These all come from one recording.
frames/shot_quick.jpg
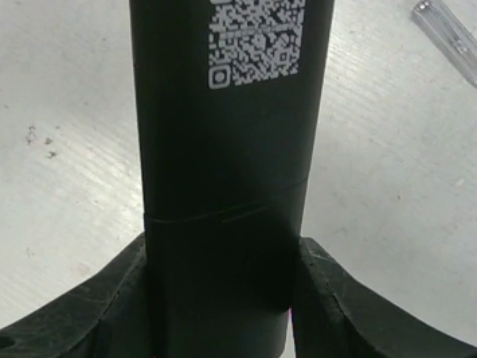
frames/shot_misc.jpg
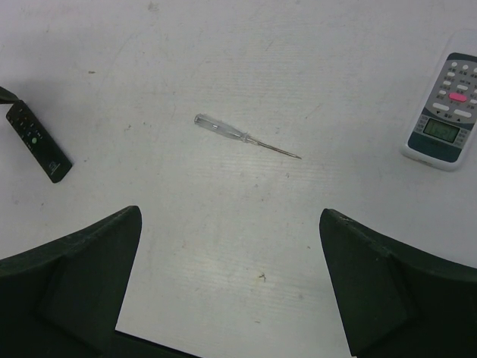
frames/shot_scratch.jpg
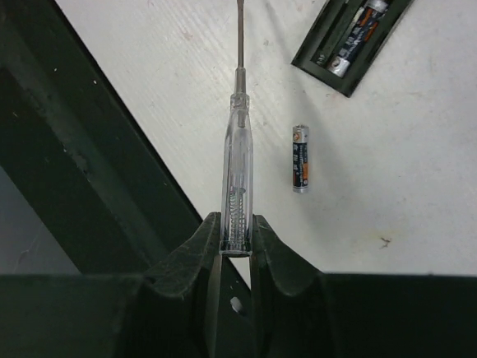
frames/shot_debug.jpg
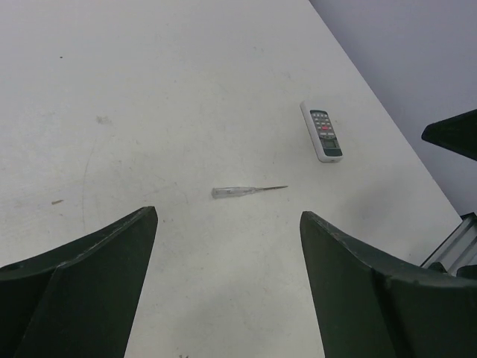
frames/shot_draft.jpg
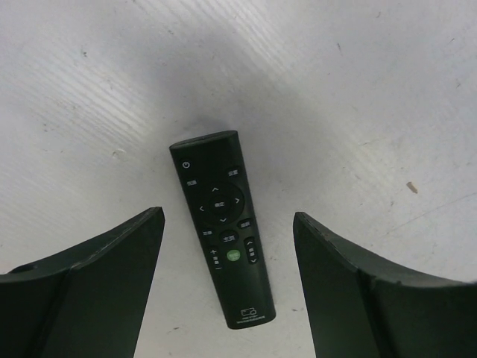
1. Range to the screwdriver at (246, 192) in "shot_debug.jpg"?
45.4 cm.
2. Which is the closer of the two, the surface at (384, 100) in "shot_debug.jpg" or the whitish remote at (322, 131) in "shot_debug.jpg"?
The whitish remote at (322, 131) in "shot_debug.jpg".
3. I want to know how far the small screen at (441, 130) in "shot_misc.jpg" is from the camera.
28.1 cm.
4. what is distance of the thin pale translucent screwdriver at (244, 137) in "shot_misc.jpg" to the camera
35.5 cm.
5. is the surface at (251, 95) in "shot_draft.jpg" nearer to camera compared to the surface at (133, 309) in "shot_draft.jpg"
No.
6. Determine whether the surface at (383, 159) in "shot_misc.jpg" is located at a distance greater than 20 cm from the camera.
Yes.
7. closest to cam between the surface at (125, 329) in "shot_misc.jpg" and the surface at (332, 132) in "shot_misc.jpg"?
The surface at (332, 132) in "shot_misc.jpg".
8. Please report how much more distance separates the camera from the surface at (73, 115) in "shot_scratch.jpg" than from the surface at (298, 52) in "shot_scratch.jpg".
5.6 cm.
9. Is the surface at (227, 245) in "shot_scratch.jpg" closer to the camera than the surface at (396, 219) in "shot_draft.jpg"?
Yes.
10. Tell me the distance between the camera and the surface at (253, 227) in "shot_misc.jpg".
34.2 cm.
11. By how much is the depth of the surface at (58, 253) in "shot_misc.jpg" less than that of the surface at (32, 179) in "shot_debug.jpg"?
25.8 cm.
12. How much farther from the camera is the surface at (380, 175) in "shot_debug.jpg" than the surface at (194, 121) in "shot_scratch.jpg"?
37.6 cm.
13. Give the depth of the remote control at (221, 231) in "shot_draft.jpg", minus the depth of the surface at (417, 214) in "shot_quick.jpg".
-8.6 cm.
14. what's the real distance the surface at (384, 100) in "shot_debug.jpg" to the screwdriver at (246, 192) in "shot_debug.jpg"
49.7 cm.
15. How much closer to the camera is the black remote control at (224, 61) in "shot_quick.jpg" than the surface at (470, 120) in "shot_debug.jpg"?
12.0 cm.
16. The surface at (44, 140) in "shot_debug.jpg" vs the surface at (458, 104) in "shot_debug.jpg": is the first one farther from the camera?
No.
